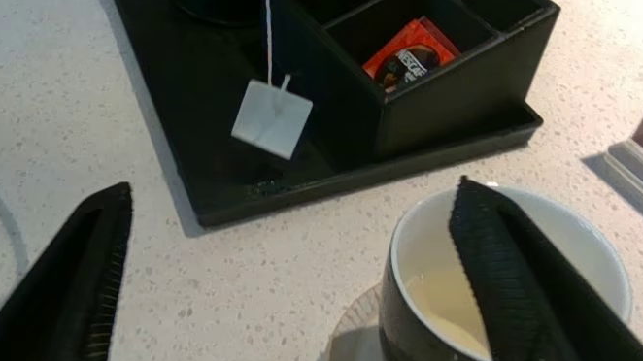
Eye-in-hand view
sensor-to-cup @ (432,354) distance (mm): 243
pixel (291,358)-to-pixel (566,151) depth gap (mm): 125
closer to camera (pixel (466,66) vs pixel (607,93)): pixel (466,66)
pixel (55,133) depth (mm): 446
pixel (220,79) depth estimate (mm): 486
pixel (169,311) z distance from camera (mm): 342
